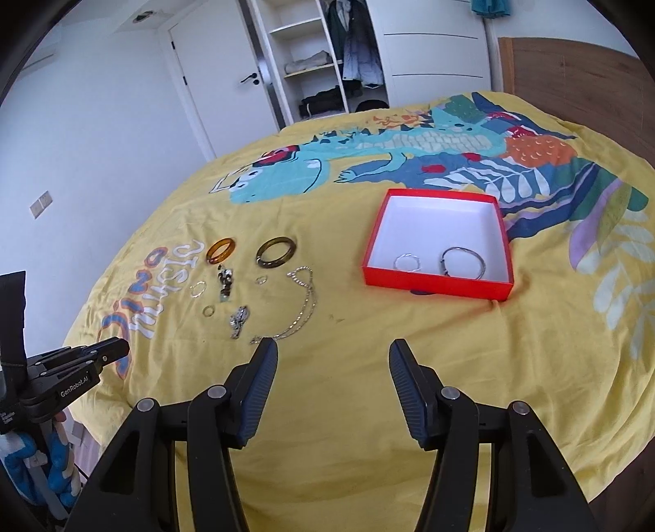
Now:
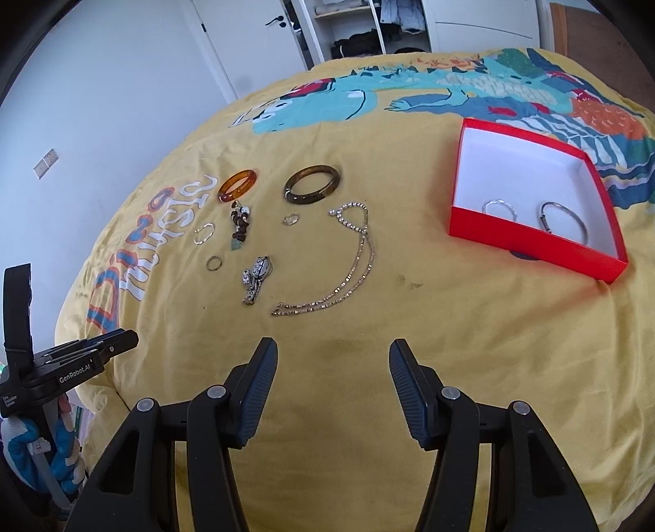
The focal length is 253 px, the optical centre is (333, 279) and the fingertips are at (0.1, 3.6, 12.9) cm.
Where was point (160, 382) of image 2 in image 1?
[171, 394]
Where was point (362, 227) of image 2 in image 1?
[309, 284]
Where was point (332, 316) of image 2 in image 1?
[288, 344]
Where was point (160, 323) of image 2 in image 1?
[170, 354]
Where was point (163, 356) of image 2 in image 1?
[174, 377]
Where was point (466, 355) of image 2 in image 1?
[370, 361]
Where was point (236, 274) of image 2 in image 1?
[225, 318]
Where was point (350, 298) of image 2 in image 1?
[299, 331]
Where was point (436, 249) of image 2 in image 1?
[356, 295]
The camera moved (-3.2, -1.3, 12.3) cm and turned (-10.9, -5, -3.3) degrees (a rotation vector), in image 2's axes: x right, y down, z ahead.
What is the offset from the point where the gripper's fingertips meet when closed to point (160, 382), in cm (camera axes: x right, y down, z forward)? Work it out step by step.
Match in image 1: (171, 394)
Lens distortion: too large to triangulate
Estimated depth ≈ 20.1 cm
Right of the camera ≈ -17.9 cm
Down from the camera ≈ 10.7 cm
Offset = (right, down, depth) - fingertips = (-17.9, 10.7, 20.1) - (0.1, 3.6, 12.9) = (-18.0, 7.1, 7.2) cm
Between the fingers? no
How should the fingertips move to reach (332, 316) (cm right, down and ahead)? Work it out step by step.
Match in image 1: (288, 344)
Lens distortion: small
Without the rotation = (288, 344) rotated by (10.9, 5, 3.3) degrees = (309, 292)
Disparity in y = 292 - 316 = -24 px
Pixels from centre = 292 - 279 = 13 px
Depth = (focal length · move down - pixels from centre · move ahead) / disparity = (253 · (-1.3) - 13 · 12.3) / (-24) = (-328.9 - 159.9) / (-24) = -488.8 / (-24) = 20.4 cm
Right of the camera = (x - centre x) · depth / focal length = (332 - 333) · 20.4 / 253 = -0.1 cm
Down from the camera = (y - centre y) · depth / focal length = (316 - 279) · 20.4 / 253 = 3.0 cm
Offset = (right, down, depth) - fingertips = (-0.1, 3.0, 20.4) - (0.1, 3.6, 12.9) = (-0.2, -0.6, 7.5) cm
Between the fingers? no
